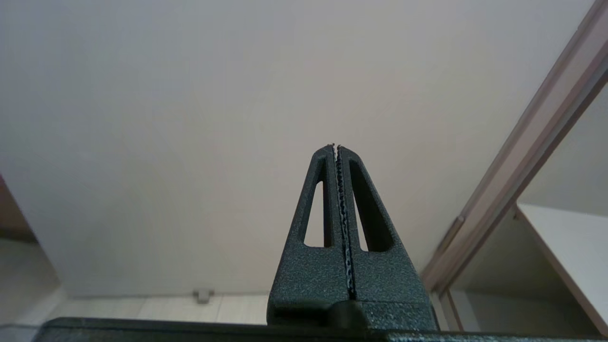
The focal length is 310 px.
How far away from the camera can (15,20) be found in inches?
16.60

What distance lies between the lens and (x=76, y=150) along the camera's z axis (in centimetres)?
55.0

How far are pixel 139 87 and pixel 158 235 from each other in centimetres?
35.8

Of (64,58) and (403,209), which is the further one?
(403,209)

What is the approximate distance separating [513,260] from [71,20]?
993mm

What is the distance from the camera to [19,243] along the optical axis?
2.844 ft

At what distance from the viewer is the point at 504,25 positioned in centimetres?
43.8

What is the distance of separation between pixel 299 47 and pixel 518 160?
0.466 metres

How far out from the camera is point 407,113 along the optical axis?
52.3 cm

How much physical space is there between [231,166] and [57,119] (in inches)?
11.78

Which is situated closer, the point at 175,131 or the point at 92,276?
the point at 175,131

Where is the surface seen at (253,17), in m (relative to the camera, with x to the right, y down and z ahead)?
(-0.069, -0.219, 0.425)

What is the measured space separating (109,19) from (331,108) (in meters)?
0.348

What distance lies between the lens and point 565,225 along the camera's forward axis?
22.95 inches

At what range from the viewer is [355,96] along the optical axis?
19.73 inches

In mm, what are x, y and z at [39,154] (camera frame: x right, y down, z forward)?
(-484, -35, 554)

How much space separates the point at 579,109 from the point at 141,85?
0.719 metres

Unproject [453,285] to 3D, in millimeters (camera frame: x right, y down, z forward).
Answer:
(407, 304, 812)

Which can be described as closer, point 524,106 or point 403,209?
point 524,106

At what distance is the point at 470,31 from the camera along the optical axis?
0.442 m

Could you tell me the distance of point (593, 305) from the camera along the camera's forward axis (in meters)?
0.462
